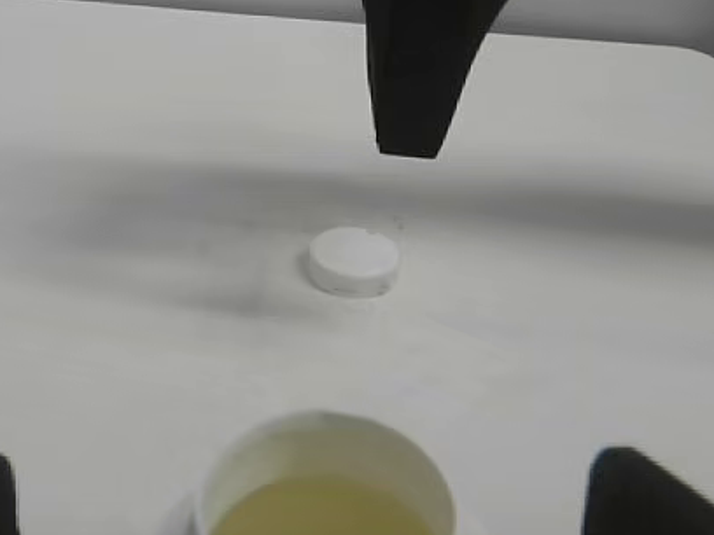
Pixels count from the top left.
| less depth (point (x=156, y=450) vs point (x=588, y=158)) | Point (x=156, y=450) |
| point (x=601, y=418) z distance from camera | 30.6 cm |
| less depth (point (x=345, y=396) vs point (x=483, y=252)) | Point (x=345, y=396) |
